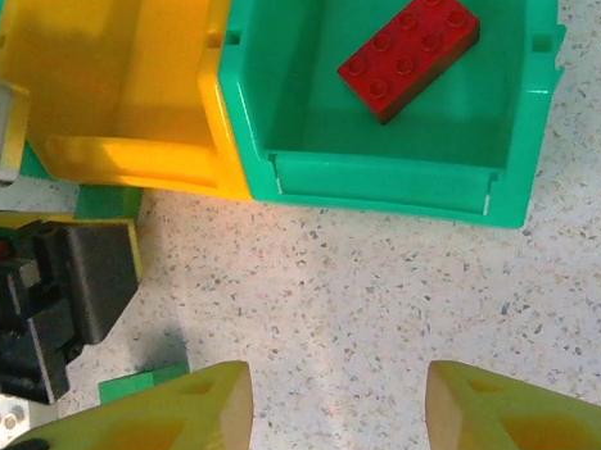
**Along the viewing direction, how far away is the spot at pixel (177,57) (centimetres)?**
29.6

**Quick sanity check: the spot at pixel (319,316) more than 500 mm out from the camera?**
No.

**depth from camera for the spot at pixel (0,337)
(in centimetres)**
20.3

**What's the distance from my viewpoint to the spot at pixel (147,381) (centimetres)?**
24.6

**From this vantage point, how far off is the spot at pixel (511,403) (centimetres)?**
7.2

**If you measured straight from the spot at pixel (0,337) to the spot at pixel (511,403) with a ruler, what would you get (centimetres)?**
19.8

